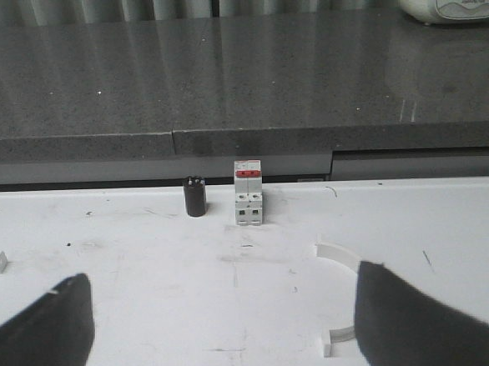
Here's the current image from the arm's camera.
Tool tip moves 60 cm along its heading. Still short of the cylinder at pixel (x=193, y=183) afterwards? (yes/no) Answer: No
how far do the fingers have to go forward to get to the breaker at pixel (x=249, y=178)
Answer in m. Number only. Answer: 0.391
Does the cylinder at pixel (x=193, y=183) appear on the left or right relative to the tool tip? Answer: left
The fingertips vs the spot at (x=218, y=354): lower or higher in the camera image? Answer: Higher
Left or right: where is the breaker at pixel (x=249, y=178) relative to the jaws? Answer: right
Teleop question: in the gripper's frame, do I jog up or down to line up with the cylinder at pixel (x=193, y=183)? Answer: down
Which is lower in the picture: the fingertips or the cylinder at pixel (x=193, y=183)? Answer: The fingertips
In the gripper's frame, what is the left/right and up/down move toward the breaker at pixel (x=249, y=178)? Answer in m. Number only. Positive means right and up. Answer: 0.032, -0.096
